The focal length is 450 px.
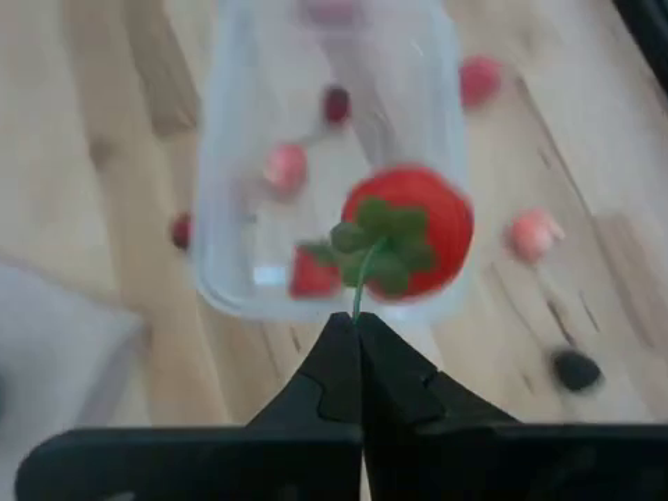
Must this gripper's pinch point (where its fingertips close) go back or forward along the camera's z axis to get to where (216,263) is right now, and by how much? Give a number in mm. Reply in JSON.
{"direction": "forward", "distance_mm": 90}

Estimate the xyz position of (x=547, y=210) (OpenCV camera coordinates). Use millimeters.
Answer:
(142, -26, 310)

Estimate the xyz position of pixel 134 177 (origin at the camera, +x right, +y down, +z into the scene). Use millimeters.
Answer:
(-132, -48, 291)

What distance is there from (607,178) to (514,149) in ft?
0.22

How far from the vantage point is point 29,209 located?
0.28 metres

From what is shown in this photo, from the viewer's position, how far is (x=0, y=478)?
9.06 inches

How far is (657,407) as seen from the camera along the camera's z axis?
11.20 inches

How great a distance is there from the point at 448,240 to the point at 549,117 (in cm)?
25.1

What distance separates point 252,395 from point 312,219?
4.54 inches

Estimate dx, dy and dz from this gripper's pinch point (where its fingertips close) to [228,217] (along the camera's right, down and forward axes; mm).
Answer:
(-54, -34, 101)

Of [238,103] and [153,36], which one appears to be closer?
[238,103]

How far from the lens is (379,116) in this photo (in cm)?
31.7

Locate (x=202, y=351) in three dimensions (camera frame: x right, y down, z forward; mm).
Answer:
(-79, 61, 268)

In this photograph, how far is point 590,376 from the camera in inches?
10.62

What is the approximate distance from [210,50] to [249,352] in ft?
0.70

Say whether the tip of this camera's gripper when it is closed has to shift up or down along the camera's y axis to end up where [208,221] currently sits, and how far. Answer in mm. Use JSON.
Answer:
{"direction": "up", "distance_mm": 32}

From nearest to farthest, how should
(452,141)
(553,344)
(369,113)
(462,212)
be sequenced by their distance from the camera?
(462,212), (452,141), (553,344), (369,113)

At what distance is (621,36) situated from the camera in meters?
0.35

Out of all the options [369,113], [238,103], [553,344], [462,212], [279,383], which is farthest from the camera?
[369,113]

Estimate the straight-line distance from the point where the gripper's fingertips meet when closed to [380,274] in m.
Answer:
0.02

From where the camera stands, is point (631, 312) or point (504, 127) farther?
point (504, 127)

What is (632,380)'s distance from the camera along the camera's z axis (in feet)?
0.94

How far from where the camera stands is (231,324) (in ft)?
0.90

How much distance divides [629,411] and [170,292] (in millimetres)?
289

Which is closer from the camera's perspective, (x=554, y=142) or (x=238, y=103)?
(x=238, y=103)

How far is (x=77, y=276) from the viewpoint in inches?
10.70

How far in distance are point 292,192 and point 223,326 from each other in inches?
3.80
